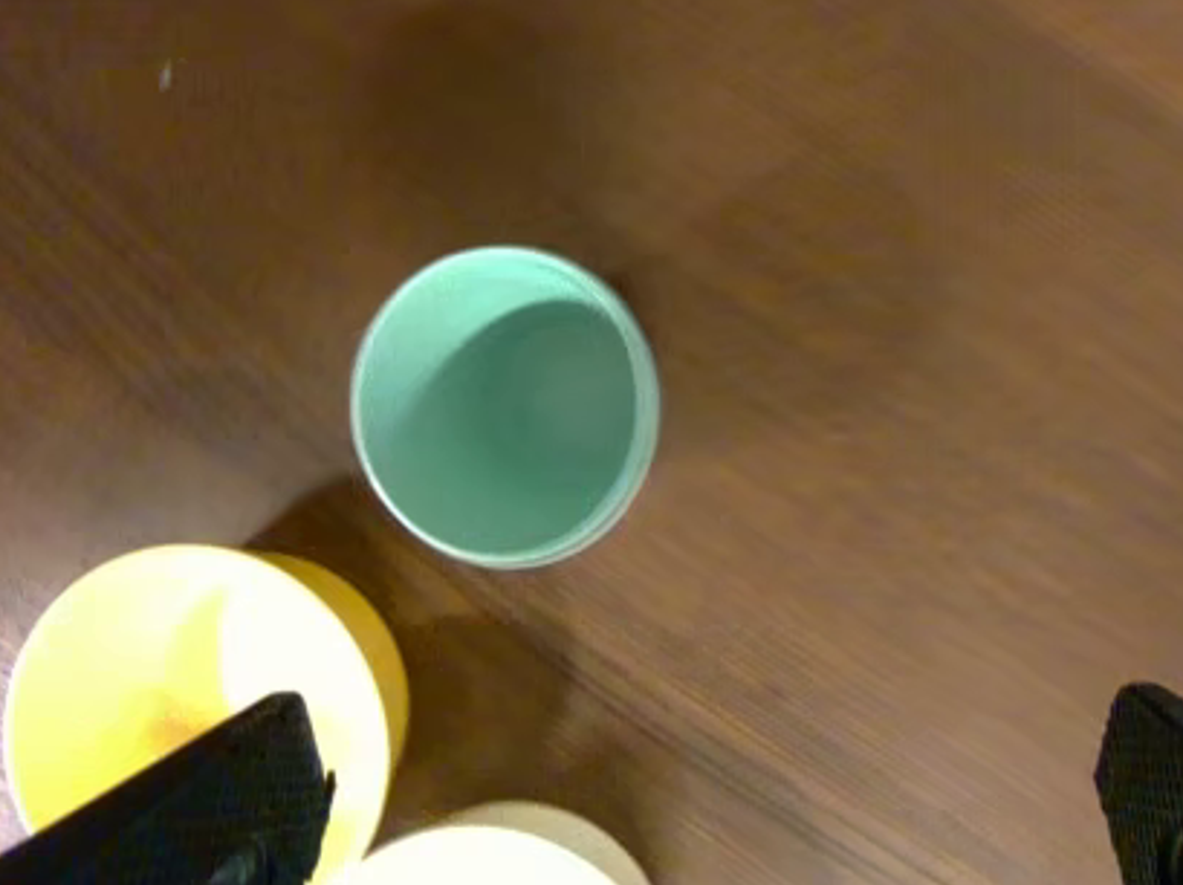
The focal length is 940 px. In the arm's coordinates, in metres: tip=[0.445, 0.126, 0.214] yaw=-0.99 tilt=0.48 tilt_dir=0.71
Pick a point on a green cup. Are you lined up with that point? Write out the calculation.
Green cup: pixel (504, 365)
Spot straight below the gripper: (764, 519)
Gap right in the image ≈ -0.086 m
Gap up in the image ≈ 0.051 m
Image right, in the arm's axes = (cos(yaw), sin(yaw)) = (cos(-0.99), sin(-0.99)) = (0.549, -0.836)
Image up, in the arm's axes = (-sin(yaw), cos(yaw)) = (0.836, 0.549)
Move = gap right · image right + gap up · image up = -0.086 · (0.549, -0.836) + 0.051 · (0.836, 0.549) = (-0.005, 0.100) m
Goal = tip + move = (0.445, 0.126) + (-0.005, 0.100) = (0.440, 0.226) m
Length of the move = √((-0.005)² + 0.100²) = 0.100 m
Lined up (within 0.02 m)? 0.100 ≥ 0.02, so no
